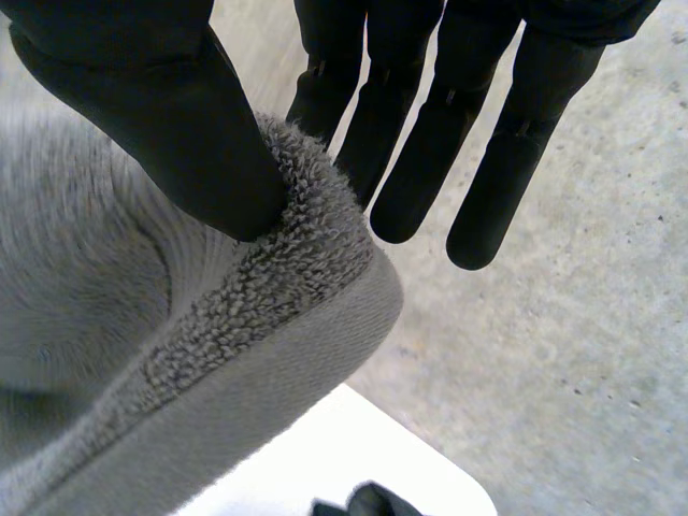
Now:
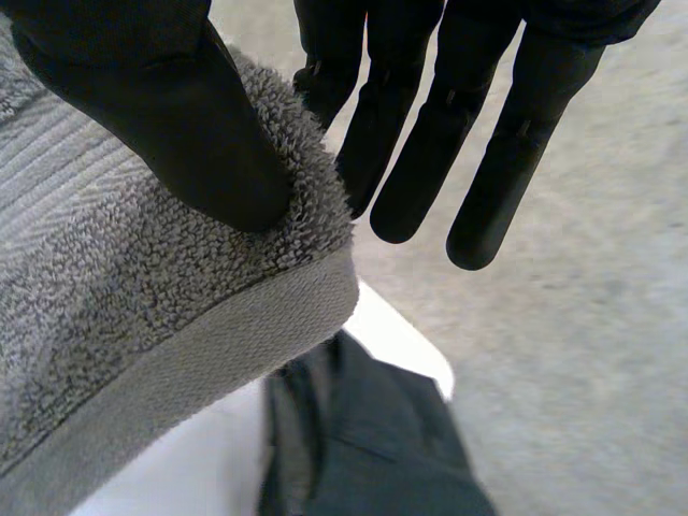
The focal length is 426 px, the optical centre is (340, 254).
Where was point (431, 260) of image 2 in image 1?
[448, 377]
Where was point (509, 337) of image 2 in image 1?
[547, 452]
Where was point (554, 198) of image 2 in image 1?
[564, 300]
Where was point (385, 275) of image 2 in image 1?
[403, 399]
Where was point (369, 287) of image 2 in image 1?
[387, 414]
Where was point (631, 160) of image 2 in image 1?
[631, 256]
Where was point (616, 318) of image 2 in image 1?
[659, 418]
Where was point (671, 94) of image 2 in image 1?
[651, 193]
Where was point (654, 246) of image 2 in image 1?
[676, 337]
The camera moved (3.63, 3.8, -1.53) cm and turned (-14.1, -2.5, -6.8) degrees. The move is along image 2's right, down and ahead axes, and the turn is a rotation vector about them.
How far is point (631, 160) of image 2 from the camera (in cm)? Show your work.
Match in image 1: (631, 256)
Lens distortion: small
Corrected for the turn = (631, 256) rotated by (14.1, 2.5, 6.8) degrees = (669, 186)
Disparity in x = 669 - 631 = 38 px
Pixels from centre = 669 - 340 = 329 px
Depth = (focal length × move right - pixels from centre × move ahead) / disparity = (426 × 3.63 - 329 × (-1.53)) / 38 = (1546.38 - (-503.37)) / 38 = 2049.75 / 38 = 53.9 cm
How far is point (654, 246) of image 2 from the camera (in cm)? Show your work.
Match in image 1: (676, 337)
Lens distortion: small
Corrected for the turn = (676, 337) rotated by (14.1, 2.5, 6.8) degrees = (691, 273)
Disparity in x = 691 - 654 = 37 px
Pixels from centre = 691 - 340 = 351 px
Depth = (focal length × move right - pixels from centre × move ahead) / disparity = (426 × 3.63 - 351 × (-1.53)) / 37 = (1546.38 - (-537.03)) / 37 = 2083.41 / 37 = 56.3 cm
